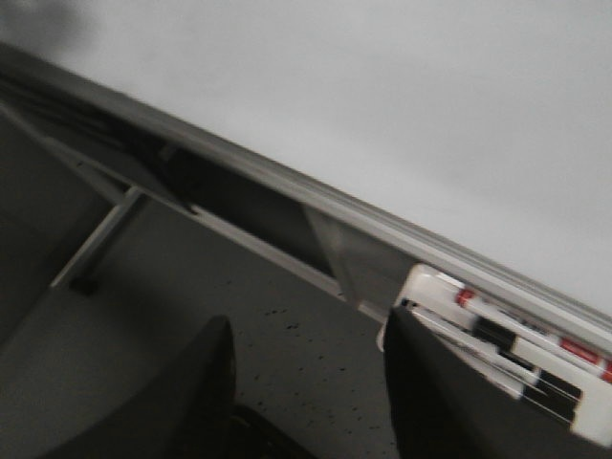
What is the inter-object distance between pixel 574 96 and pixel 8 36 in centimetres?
45.0

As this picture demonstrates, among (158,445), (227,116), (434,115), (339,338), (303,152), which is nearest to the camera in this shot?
(158,445)

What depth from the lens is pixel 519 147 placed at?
218 mm

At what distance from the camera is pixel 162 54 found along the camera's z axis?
32.3 centimetres

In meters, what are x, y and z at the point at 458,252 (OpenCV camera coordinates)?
(0.083, 0.019, 0.263)

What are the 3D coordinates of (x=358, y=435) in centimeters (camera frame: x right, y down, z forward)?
(10.3, 46.2, 100.9)

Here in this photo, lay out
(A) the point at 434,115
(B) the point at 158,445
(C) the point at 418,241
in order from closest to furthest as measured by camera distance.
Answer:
(B) the point at 158,445
(A) the point at 434,115
(C) the point at 418,241

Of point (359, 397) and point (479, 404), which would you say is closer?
point (479, 404)

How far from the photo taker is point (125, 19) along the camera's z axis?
326 millimetres

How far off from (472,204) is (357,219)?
73 millimetres

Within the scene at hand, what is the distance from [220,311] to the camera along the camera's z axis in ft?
3.949

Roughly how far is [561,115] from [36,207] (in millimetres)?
1201

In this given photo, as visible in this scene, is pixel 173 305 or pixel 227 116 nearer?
pixel 227 116

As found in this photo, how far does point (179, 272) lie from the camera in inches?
50.27

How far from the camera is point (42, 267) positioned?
4.053ft

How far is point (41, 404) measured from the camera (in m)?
1.184

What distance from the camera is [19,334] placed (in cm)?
127.8

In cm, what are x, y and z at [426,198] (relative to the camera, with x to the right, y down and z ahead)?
(6.5, -1.2, 25.9)

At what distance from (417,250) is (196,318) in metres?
1.024

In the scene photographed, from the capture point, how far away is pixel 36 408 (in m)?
1.183

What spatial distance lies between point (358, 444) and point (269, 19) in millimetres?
952

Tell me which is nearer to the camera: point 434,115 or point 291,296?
point 434,115

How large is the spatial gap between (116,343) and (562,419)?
1.118 meters
